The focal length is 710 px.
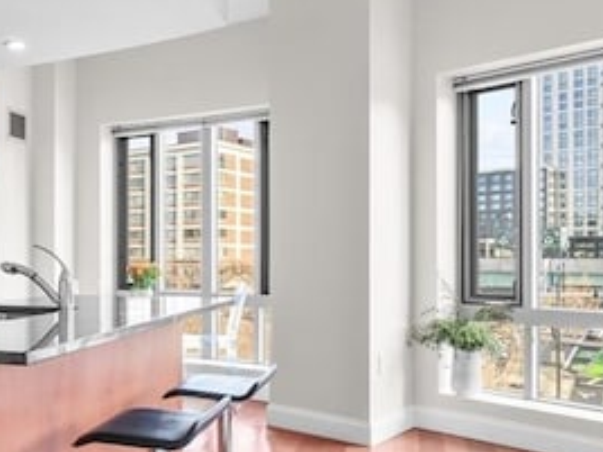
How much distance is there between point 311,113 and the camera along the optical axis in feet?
15.1

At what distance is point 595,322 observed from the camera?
443cm

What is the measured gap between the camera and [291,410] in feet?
15.0

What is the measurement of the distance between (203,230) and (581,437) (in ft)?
10.1

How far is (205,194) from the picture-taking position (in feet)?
19.3

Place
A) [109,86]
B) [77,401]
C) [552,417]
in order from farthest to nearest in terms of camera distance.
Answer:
1. [109,86]
2. [552,417]
3. [77,401]

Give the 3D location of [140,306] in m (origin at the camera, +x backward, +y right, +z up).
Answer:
(-2.80, -0.65, -0.33)

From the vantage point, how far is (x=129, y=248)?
610 centimetres

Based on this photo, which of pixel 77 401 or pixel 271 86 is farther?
pixel 271 86

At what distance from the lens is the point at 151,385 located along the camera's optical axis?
314 centimetres

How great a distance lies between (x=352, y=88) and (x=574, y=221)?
1.49 m

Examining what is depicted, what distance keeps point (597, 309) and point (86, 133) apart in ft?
13.2

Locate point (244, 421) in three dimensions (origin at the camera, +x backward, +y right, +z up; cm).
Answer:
(-477, -40, -133)

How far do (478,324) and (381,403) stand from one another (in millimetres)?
737

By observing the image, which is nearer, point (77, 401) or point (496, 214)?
point (77, 401)

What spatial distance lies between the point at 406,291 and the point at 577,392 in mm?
1099

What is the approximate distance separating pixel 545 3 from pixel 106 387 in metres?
3.27

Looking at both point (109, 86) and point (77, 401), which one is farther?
point (109, 86)

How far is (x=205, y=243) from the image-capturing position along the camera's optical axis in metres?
5.90

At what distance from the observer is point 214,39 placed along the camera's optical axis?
5694mm

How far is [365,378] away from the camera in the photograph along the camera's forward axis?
434cm

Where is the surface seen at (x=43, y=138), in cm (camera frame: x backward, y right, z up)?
(-572, -216, 74)

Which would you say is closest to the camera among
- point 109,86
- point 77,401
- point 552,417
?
point 77,401
